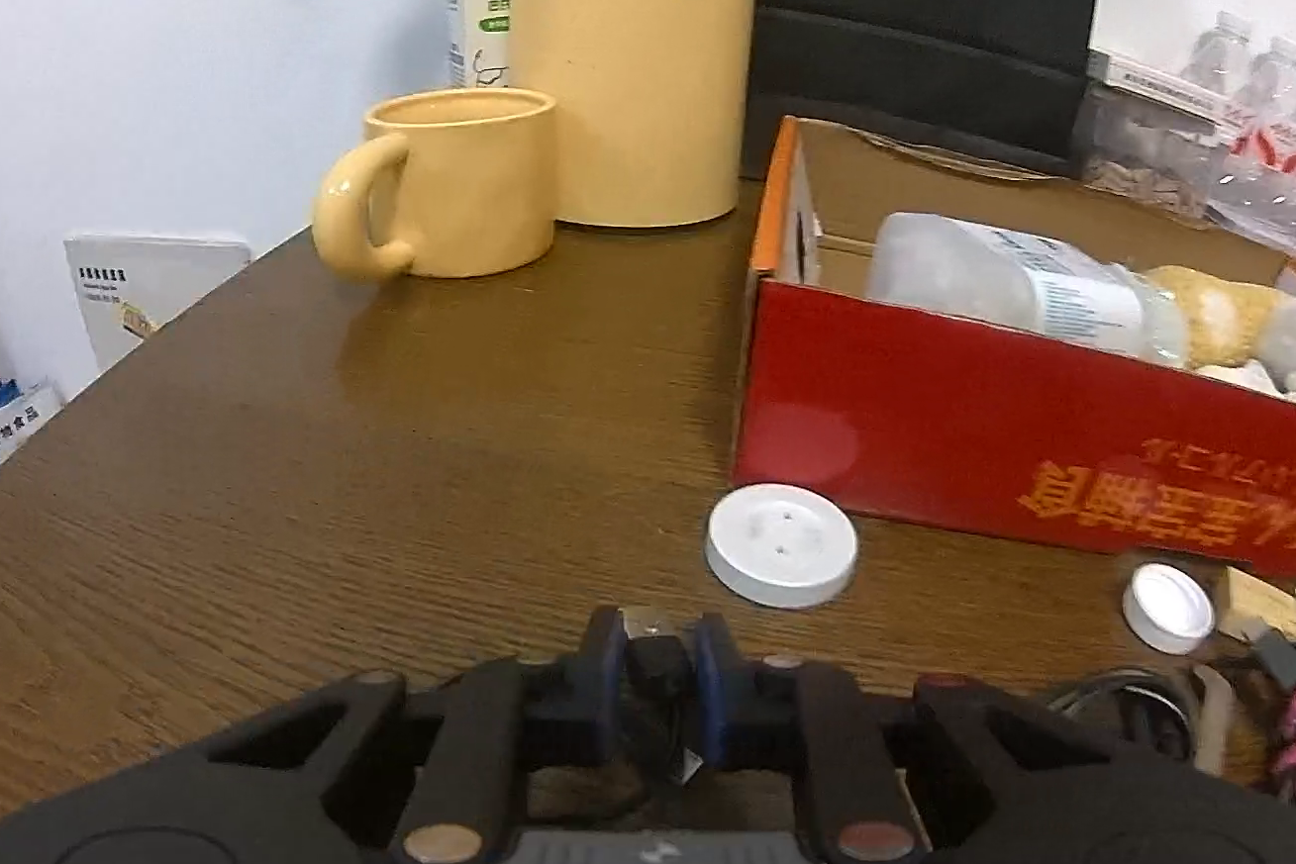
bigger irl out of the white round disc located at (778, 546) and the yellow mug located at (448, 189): the yellow mug
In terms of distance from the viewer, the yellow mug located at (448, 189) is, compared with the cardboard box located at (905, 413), farther.
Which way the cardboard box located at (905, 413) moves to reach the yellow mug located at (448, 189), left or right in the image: left.
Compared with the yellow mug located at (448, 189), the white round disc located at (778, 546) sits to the right in the photo.
